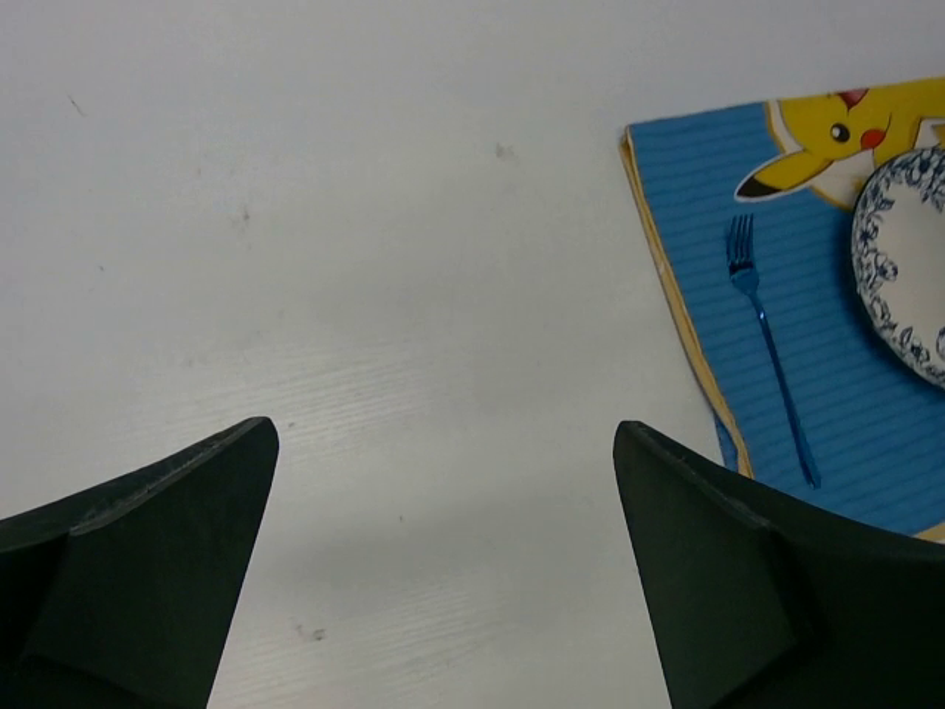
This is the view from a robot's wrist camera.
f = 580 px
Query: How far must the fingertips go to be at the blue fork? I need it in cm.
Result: 38.9
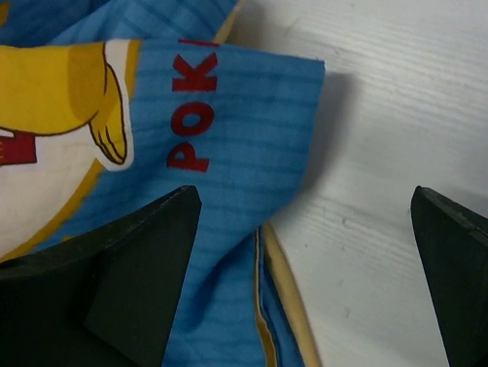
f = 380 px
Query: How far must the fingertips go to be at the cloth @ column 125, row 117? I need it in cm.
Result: 9.7
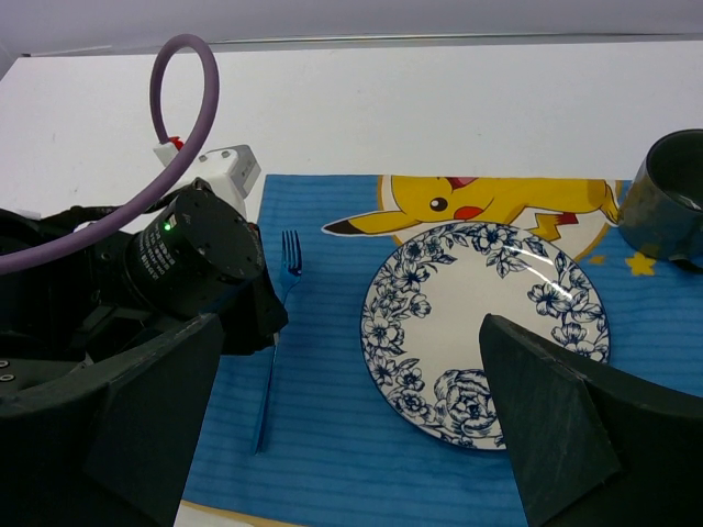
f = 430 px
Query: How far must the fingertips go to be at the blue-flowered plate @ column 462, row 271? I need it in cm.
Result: 30.3
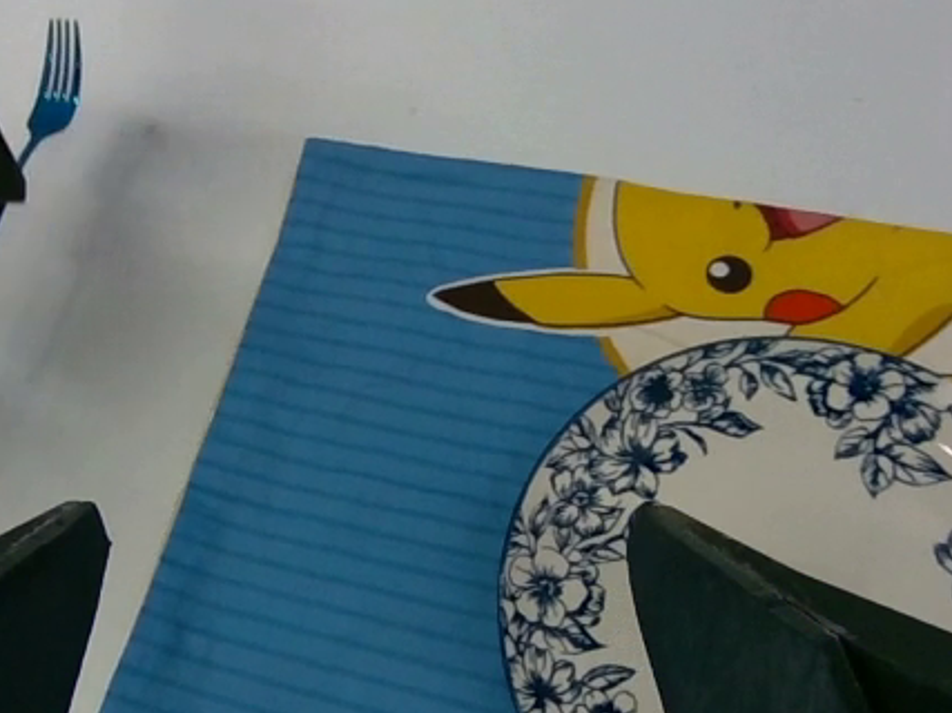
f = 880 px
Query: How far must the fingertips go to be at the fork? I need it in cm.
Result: 35.8
